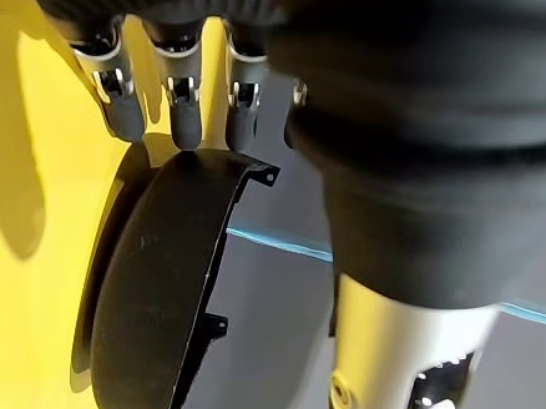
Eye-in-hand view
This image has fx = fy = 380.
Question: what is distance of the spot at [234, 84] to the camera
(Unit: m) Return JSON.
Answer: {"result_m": 0.148}

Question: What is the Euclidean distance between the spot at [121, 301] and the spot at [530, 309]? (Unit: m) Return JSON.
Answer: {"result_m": 0.832}

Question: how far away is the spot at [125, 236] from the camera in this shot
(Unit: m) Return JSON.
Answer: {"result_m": 0.157}

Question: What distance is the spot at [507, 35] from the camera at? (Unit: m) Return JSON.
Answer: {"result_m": 0.051}

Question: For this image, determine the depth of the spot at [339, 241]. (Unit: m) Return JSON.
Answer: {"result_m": 0.076}

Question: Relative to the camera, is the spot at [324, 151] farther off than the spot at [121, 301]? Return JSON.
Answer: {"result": false}

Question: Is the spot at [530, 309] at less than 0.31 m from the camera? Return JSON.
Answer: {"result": false}

